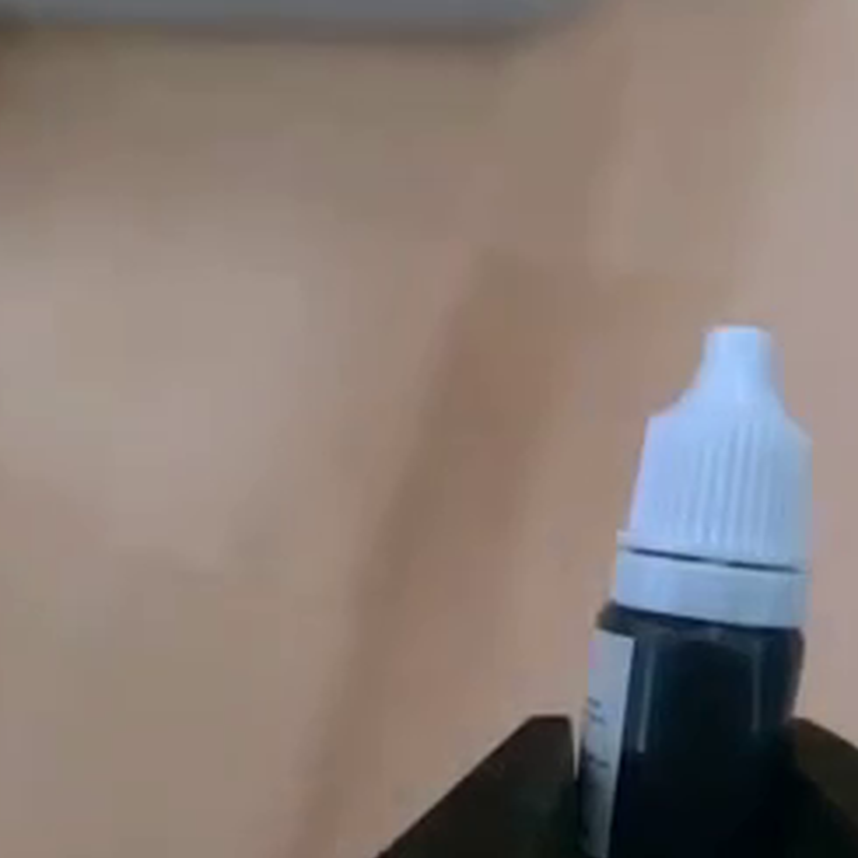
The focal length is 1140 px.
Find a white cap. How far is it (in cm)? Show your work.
Location: (712, 565)
Endpoints: (707, 617), (736, 328)
Size in the image = √((736 − 707)² + (617 − 328)²) = 290 px
True size ≈ 2.6 cm
Depth = focal length × true size / size in the image = 1140 × 2.6 / 290 = 10.2 cm
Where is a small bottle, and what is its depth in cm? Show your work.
Location: (688, 782)
Endpoints: (608, 605), (804, 615)
Size in the image = √((804 − 608)² + (615 − 605)²) = 196 px
True size ≈ 1.7 cm
Depth = focal length × true size / size in the image = 1140 × 1.7 / 196 = 9.9 cm
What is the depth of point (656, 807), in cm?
9.5
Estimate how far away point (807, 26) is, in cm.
21.6
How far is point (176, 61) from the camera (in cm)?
22.5
